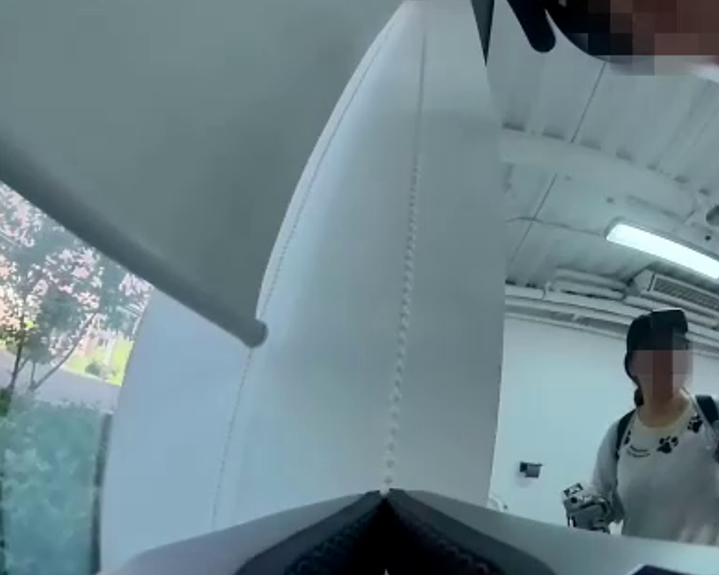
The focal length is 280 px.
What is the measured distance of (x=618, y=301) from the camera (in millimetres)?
1905

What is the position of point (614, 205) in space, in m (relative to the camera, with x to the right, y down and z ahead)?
(1.647, -0.646, 1.468)

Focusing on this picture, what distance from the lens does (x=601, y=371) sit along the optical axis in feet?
6.62

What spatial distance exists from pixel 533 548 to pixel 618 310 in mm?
2838

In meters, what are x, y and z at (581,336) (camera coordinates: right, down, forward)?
(2.138, 0.366, 2.209)

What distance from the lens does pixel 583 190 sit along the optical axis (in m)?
1.50

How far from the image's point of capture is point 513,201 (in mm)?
1780

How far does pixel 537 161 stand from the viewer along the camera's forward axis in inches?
53.92

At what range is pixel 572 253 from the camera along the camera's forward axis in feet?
6.38

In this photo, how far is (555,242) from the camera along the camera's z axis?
193.0 centimetres

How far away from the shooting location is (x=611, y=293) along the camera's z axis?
6.349 feet

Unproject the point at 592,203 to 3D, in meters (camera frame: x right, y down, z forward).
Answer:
(1.507, -0.642, 1.538)

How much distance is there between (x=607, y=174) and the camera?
1.27 m
